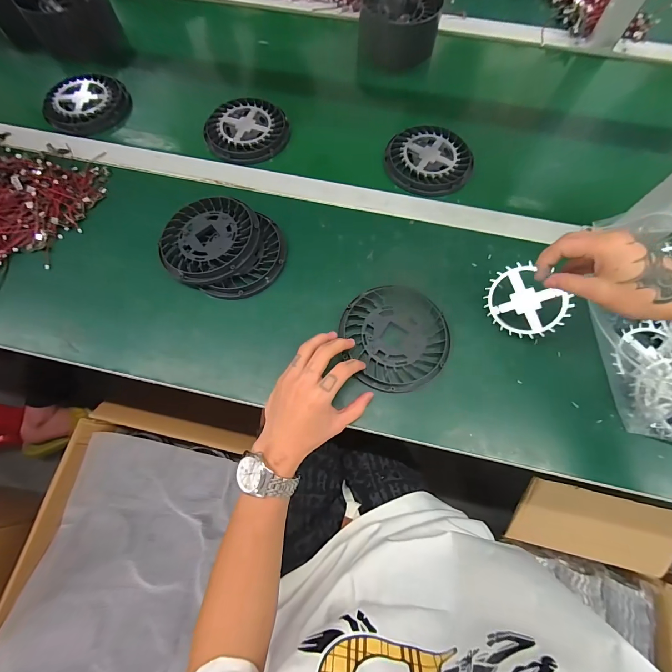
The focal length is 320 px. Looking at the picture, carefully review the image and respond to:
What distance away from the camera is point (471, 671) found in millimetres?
273

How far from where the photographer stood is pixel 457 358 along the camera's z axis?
39.3 centimetres

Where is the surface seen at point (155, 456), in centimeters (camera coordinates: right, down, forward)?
(-40.7, 27.2, 73.0)

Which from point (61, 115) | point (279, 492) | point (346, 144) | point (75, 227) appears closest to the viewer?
point (279, 492)

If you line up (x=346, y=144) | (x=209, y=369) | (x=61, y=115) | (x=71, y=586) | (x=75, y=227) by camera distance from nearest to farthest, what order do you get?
(x=209, y=369)
(x=75, y=227)
(x=61, y=115)
(x=71, y=586)
(x=346, y=144)

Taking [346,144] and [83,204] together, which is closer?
[83,204]

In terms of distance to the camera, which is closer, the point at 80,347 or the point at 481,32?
the point at 80,347

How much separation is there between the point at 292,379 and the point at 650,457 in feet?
1.32

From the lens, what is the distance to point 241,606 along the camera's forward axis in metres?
0.31

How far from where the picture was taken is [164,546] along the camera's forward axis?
674mm

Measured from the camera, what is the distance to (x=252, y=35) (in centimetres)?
97.9

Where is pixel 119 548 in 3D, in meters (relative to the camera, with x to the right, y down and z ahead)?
(-0.451, 0.444, 0.677)

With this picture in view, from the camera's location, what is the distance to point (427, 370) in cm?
37.6

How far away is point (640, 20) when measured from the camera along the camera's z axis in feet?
2.05

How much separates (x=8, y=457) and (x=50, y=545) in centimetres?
74.7

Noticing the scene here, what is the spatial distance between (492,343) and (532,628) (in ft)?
0.89

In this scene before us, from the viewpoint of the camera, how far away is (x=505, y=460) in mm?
354

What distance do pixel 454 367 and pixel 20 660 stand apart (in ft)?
3.02

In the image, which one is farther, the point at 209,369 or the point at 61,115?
the point at 61,115

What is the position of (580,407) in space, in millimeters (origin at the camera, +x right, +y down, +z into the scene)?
(281, 83, 373)

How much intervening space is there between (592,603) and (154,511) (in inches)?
37.59

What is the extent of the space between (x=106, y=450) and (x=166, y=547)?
245 mm

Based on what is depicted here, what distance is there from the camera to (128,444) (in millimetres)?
728
